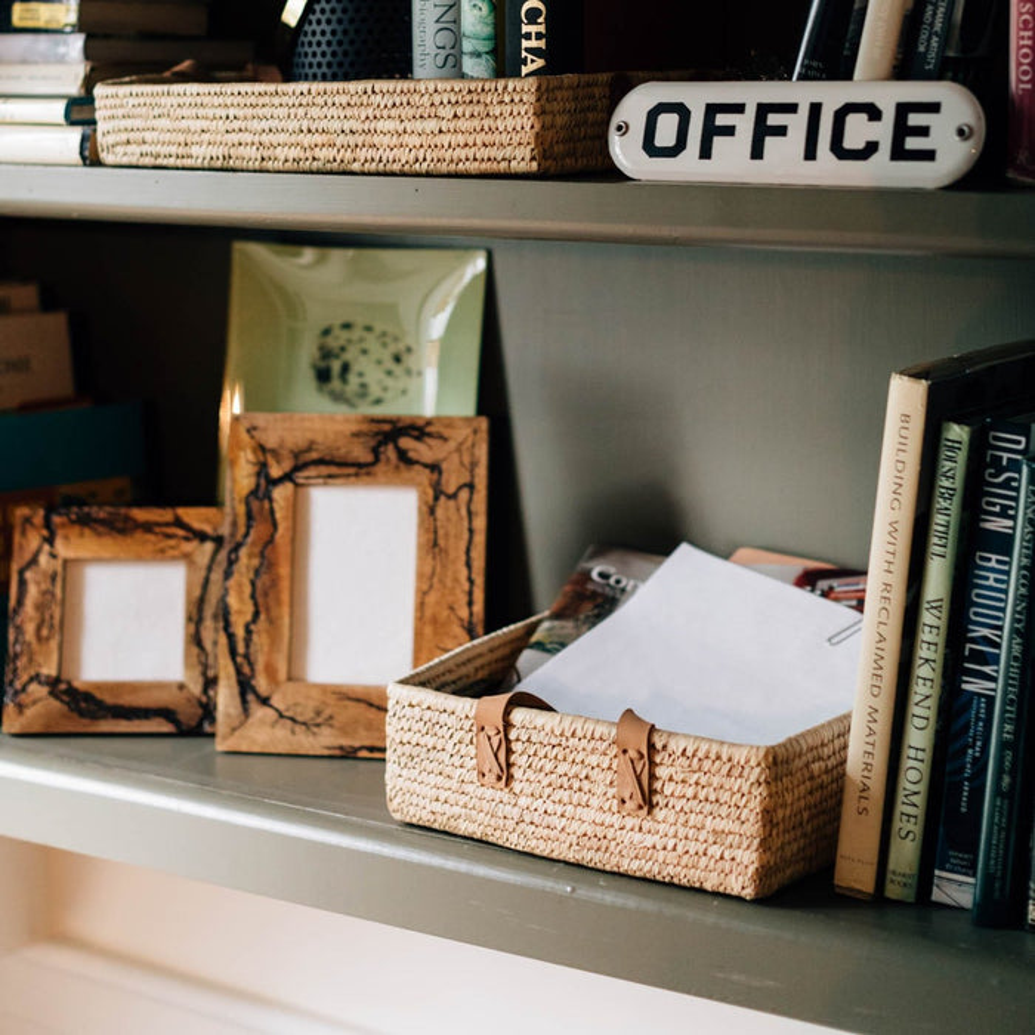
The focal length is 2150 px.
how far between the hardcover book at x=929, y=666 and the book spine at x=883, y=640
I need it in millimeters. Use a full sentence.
The actual distance between the hardcover book at x=929, y=666 and the book spine at x=883, y=640 is close to 28 millimeters.
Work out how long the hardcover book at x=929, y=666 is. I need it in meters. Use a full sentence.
The maximum extent of the hardcover book at x=929, y=666 is roughly 0.261 meters.
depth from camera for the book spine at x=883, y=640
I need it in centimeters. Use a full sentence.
The range from the camera to the book spine at x=883, y=640 is 116.5 centimeters.
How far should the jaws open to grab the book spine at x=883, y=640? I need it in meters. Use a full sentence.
The true width of the book spine at x=883, y=640 is 0.019 meters.
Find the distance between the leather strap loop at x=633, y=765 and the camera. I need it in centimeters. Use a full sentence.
Along the camera's viewing axis, the leather strap loop at x=633, y=765 is 119.5 centimeters out.
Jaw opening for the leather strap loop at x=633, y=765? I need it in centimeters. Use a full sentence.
A grasp on the leather strap loop at x=633, y=765 requires a jaw opening of about 1.8 centimeters.
